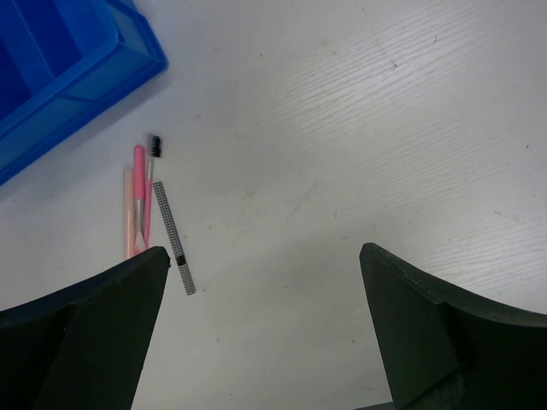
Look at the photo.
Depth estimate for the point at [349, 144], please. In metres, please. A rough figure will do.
0.32 m
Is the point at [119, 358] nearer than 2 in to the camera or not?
No
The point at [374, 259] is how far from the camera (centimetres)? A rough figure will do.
13 cm
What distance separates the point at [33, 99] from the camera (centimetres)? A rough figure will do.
29 cm
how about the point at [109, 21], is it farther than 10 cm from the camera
Yes
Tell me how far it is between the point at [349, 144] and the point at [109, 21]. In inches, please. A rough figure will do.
9 in
